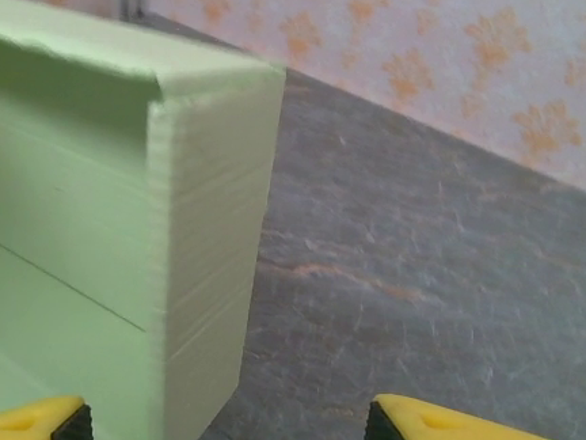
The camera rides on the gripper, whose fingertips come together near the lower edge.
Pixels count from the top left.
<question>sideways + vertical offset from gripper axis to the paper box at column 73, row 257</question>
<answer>Left: 2.3 in / down: 1.0 in</answer>
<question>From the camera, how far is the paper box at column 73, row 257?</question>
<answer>About 7.7 in</answer>
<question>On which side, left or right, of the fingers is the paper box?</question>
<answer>Left</answer>
